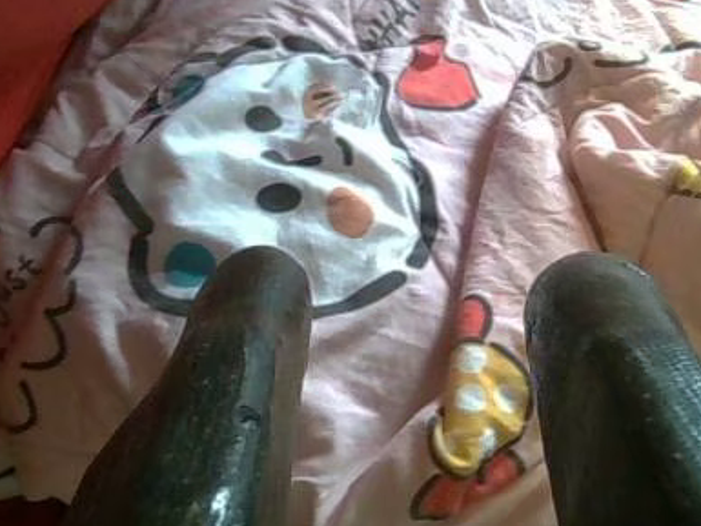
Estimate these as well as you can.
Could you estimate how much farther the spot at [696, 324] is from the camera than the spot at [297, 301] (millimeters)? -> about 249 mm
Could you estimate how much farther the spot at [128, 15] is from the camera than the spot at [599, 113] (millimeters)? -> about 97 mm
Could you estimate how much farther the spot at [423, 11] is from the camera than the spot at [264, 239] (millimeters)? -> about 119 mm
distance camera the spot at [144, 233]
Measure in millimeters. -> about 377 mm
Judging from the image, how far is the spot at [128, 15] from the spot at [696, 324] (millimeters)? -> about 422 mm
